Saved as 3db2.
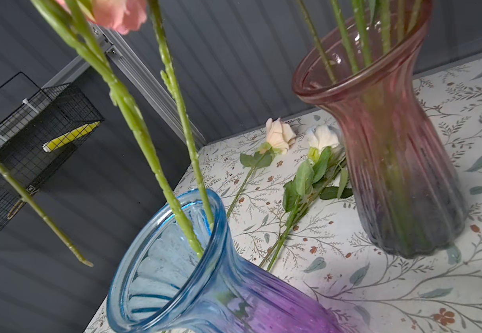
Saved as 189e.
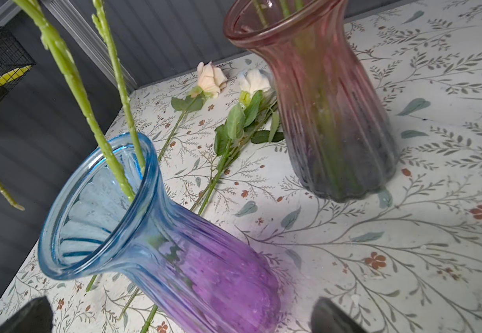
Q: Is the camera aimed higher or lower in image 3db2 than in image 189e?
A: higher
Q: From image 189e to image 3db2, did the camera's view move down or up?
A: up
